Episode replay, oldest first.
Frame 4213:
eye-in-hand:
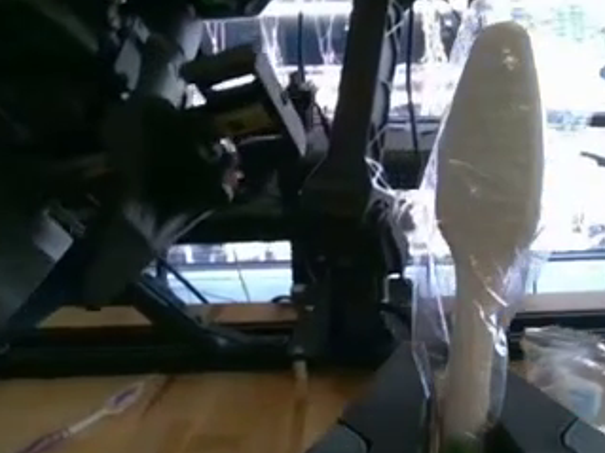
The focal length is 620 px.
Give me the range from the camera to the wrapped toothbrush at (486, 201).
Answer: 8.4 centimeters, roughly.
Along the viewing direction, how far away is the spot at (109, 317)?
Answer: Close to 70.0 centimeters.
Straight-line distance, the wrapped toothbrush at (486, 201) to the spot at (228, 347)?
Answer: Just about 50.4 centimeters.
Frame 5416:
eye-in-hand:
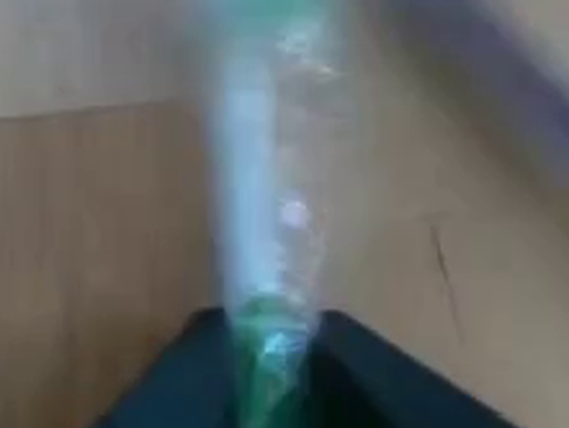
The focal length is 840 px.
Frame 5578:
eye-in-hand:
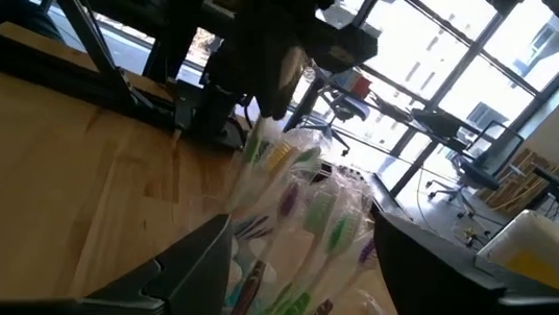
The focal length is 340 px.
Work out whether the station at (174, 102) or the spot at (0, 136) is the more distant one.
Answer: The station at (174, 102) is more distant.
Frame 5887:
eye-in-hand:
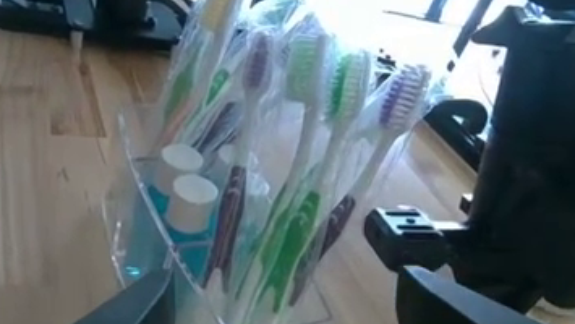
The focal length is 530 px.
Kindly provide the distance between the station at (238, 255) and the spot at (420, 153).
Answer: I'd say 39.3 centimeters.
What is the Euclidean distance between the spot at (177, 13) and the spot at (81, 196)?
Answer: Roughly 33.7 centimeters in a straight line.
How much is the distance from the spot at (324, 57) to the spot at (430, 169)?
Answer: My estimate is 37.3 centimeters.
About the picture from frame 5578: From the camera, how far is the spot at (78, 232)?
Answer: Depth: 31.4 centimeters.
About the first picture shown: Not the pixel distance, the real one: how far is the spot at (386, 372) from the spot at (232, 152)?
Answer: Just about 20.8 centimeters.
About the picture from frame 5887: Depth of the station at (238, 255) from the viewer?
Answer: Roughly 24.2 centimeters from the viewpoint.
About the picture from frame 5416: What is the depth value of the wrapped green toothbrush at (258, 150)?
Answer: Around 9.8 centimeters.
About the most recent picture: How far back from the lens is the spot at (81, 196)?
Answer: Roughly 35.6 centimeters.
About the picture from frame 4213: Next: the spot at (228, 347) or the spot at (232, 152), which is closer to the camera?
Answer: The spot at (232, 152), I think.
